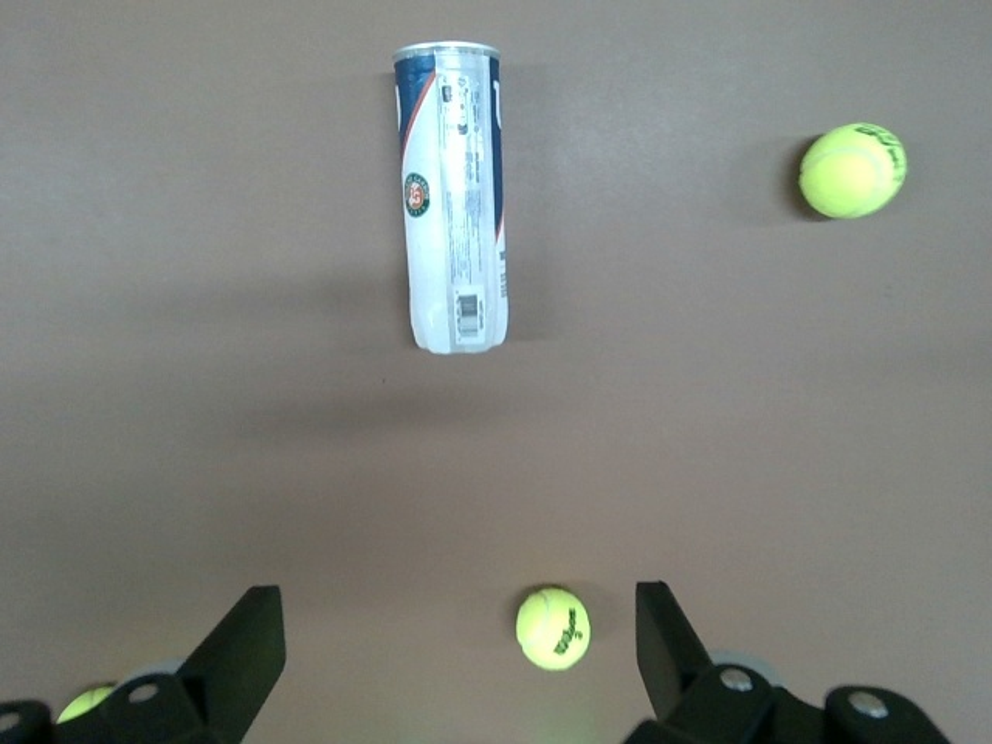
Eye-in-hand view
Let's figure out how wide the tennis ball is. Answer in a sentence.
Edge to edge, the tennis ball spans 0.069 m.
Camera distance of the tennis ball? Answer in a sentence.
The tennis ball lies at roughly 0.528 m from the camera.
